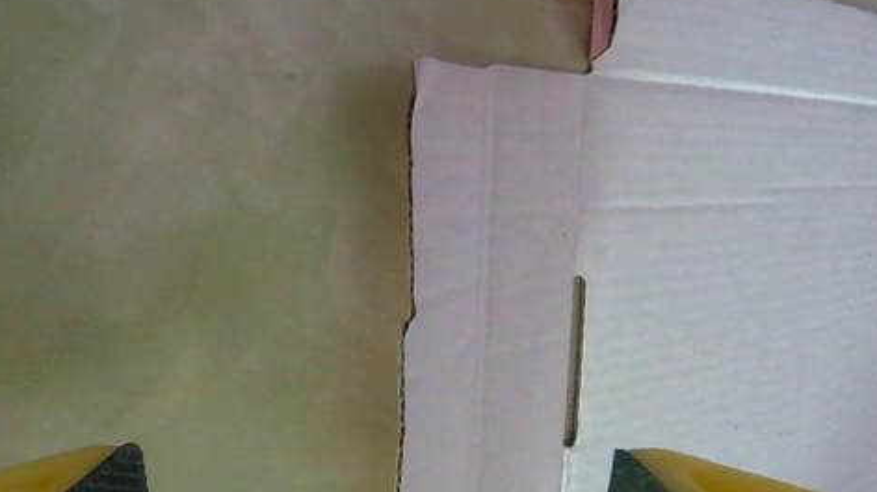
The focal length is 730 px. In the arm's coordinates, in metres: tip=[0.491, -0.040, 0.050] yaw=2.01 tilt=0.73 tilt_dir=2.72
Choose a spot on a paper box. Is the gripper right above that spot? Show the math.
Paper box: pixel (686, 247)
Where the gripper would land: (262, 373)
Error right in the image ≈ 0.118 m
Error up in the image ≈ 0.015 m
Image right, in the arm's axes = (cos(yaw), sin(yaw)) = (cos(2.01), sin(2.01)) = (-0.425, 0.905)
Image up, in the arm's axes = (-sin(yaw), cos(yaw)) = (-0.905, -0.425)
Move = error right × image right + error up × image up = 0.118 × (-0.425, 0.905) + 0.015 × (-0.905, -0.425) = (-0.064, 0.100) m
Target = tip + move = (0.491, -0.040) + (-0.064, 0.100) = (0.427, 0.060) m
Length of the move = √((-0.064)² + 0.100²) = 0.119 m
Lined up (within 0.02 m)? 0.119 ≥ 0.02, so no
